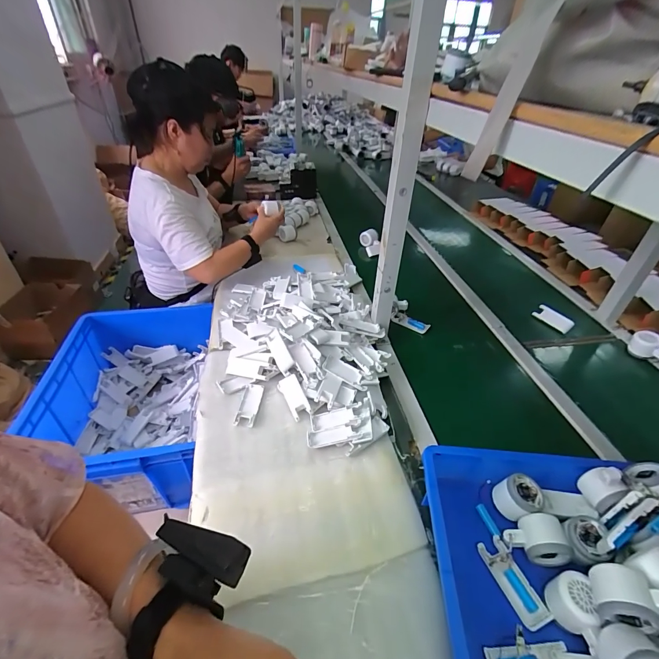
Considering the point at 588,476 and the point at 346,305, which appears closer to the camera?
the point at 588,476

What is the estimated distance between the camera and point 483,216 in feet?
5.40

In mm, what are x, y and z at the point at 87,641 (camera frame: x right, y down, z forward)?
(-144, 186, 206)

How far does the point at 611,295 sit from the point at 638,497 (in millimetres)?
710

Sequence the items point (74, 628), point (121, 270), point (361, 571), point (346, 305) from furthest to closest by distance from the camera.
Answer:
point (121, 270)
point (346, 305)
point (361, 571)
point (74, 628)

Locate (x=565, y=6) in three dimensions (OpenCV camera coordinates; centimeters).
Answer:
(25.1, -34.3, 36.8)

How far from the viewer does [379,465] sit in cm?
60.9

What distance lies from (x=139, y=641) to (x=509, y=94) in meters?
0.63

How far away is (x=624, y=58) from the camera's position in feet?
1.25

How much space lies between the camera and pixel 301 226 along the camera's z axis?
4.579ft

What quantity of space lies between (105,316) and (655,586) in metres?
1.27

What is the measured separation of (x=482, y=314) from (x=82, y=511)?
0.99 meters

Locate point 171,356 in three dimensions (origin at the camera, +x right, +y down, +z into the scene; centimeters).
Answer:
(-50.3, 8.6, 110.0)

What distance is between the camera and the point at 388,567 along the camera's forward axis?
0.49 meters

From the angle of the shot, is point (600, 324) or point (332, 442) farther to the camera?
point (600, 324)

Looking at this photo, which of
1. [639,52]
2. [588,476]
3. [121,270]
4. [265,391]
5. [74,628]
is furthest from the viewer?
[121,270]

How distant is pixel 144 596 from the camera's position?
254 mm

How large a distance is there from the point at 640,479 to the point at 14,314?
2230mm

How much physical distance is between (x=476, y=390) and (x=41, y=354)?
1.97 metres

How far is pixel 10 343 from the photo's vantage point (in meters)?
1.63

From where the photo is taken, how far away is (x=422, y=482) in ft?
1.98

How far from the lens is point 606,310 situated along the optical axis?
1012mm

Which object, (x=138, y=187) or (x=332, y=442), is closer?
(x=332, y=442)
